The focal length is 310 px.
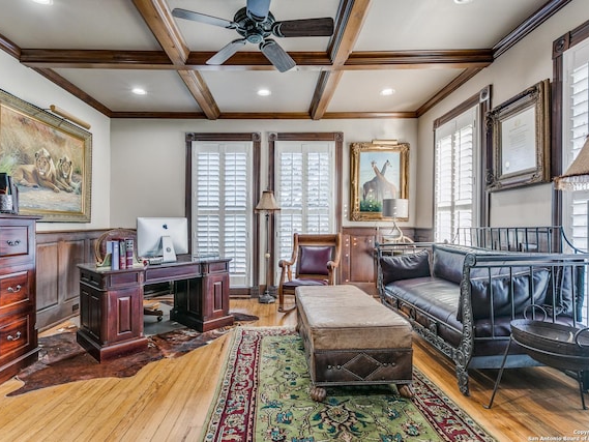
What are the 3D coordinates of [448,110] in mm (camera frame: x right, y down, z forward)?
(2045, -1476, 4200)

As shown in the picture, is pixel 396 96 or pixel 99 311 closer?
pixel 99 311

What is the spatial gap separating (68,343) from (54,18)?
118 inches

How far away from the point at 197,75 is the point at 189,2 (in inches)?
43.2

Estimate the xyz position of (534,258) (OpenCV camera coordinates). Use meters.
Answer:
(1.59, 0.25, 2.12)

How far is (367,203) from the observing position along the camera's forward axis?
5.11 metres

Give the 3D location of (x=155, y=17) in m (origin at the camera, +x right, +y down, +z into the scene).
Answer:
(-1.11, -1.63, 2.45)

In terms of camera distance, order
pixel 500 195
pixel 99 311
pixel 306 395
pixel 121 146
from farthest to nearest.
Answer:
pixel 121 146 → pixel 500 195 → pixel 99 311 → pixel 306 395

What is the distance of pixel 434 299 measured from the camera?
2731 mm

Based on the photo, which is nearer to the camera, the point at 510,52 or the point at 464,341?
the point at 464,341

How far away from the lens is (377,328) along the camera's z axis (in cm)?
208

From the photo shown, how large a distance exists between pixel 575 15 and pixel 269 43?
229 centimetres

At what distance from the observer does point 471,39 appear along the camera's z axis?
307cm

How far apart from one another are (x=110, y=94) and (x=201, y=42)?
2.03 meters

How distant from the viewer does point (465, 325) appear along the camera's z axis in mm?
2124

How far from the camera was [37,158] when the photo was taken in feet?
11.1

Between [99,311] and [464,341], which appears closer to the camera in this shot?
[464,341]

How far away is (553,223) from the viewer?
100 inches

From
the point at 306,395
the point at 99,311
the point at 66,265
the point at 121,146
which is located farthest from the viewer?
the point at 121,146

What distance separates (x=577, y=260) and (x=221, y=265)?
3.12 m

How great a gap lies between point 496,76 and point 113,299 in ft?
14.2

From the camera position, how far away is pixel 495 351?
6.94ft

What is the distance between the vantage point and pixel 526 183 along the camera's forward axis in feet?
9.26
